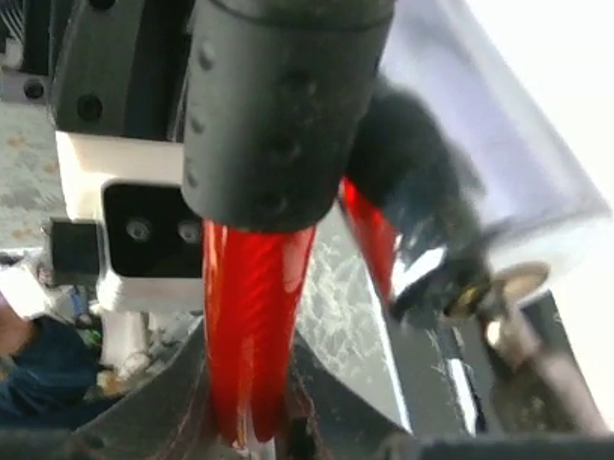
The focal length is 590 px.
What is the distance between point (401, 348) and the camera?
0.508 meters

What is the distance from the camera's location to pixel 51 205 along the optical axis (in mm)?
2238

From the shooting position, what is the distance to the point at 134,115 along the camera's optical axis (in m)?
0.177

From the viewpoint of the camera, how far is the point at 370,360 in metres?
0.542

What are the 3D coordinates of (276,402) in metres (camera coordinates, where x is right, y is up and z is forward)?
(-0.005, -0.029, 0.098)

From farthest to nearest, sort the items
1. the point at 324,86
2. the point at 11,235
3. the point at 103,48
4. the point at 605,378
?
the point at 11,235 > the point at 605,378 > the point at 103,48 > the point at 324,86

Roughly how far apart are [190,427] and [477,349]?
395 mm

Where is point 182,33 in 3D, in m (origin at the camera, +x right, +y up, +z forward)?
(-0.037, 0.058, 0.174)

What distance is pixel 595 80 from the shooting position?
37.8 centimetres

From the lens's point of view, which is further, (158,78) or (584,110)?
(584,110)

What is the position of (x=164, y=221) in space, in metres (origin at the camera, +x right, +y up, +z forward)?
(-0.048, 0.003, 0.195)

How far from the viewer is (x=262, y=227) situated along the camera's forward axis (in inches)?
2.66

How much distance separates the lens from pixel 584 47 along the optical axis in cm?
38.5

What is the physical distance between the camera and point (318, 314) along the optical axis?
0.618 metres

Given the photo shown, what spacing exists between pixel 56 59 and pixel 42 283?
0.241ft

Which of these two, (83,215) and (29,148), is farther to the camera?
(29,148)

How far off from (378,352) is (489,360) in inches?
4.80

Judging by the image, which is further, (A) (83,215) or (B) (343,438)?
(A) (83,215)

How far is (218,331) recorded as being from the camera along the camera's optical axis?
8.5cm

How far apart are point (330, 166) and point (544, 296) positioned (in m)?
0.381

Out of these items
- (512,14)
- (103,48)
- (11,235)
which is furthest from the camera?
(11,235)

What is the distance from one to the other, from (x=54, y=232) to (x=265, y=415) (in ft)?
0.381

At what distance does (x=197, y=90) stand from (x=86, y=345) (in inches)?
43.05
